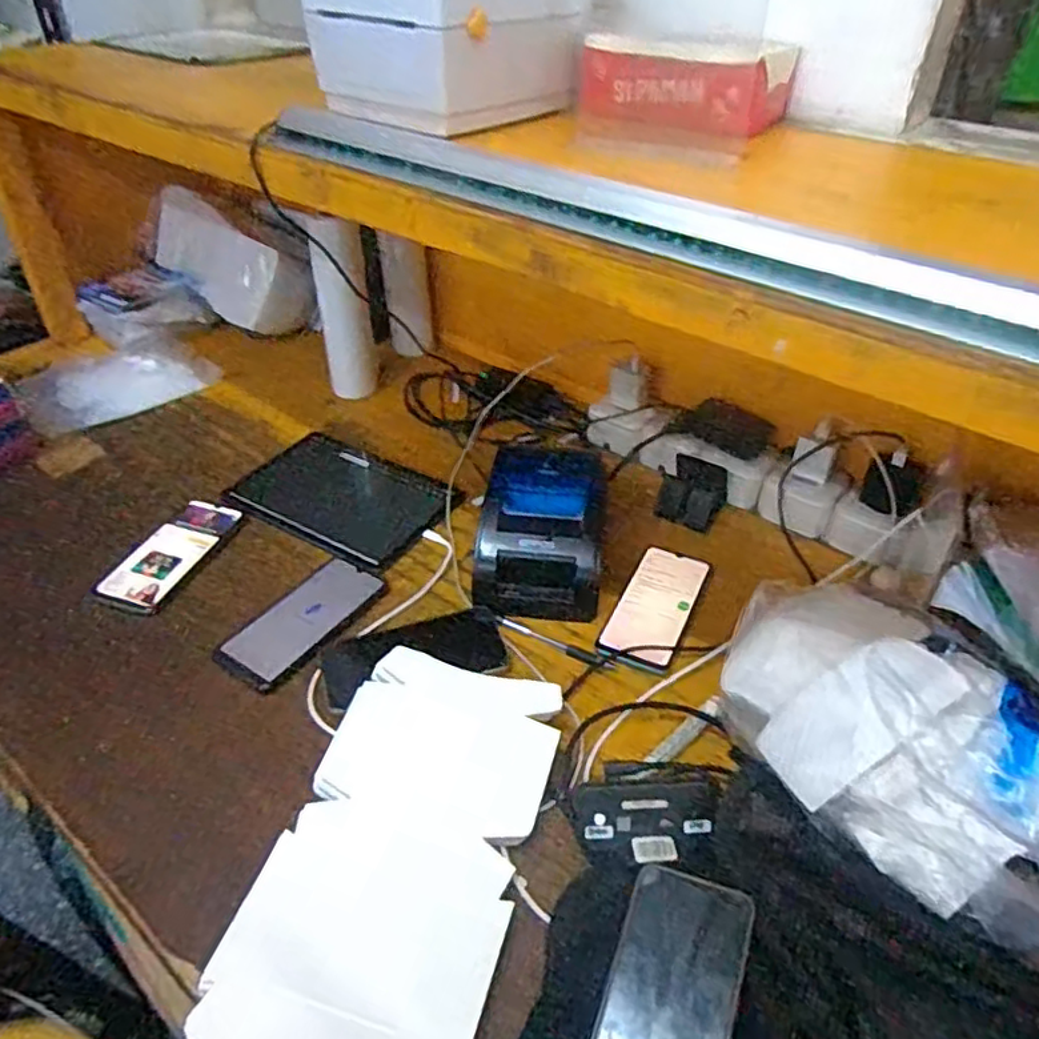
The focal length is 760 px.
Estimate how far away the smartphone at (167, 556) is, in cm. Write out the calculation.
Edge pixels: (117, 604), (222, 506)
Physical size across the view: about 15.8 cm
Size in the image = sqrt((222 - 117)^2 + (604 - 506)^2) = 144 px
Distance from the camera = focal length * physical size / size in the image = 760 * 15.8 / 144 = 83.4 cm
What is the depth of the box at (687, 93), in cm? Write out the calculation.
Edge pixels: (578, 80), (792, 91)
Physical size across the view: about 20.5 cm
Size in the image = sqrt((792 - 578)^2 + (91 - 80)^2) = 214 px
Distance from the camera = focal length * physical size / size in the image = 760 * 20.5 / 214 = 72.8 cm
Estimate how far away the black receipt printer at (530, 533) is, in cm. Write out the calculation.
Edge pixels: (540, 444), (540, 619)
Physical size across the view: about 18.0 cm
Size in the image = 619 - 444 = 175 px
Distance from the camera = focal length * physical size / size in the image = 760 * 18.0 / 175 = 78.2 cm
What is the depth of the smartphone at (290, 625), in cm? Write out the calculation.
Edge pixels: (238, 673), (365, 571)
Physical size across the view: about 16.2 cm
Size in the image = sqrt((365 - 238)^2 + (673 - 571)^2) = 163 px
Distance from the camera = focal length * physical size / size in the image = 760 * 16.2 / 163 = 75.5 cm
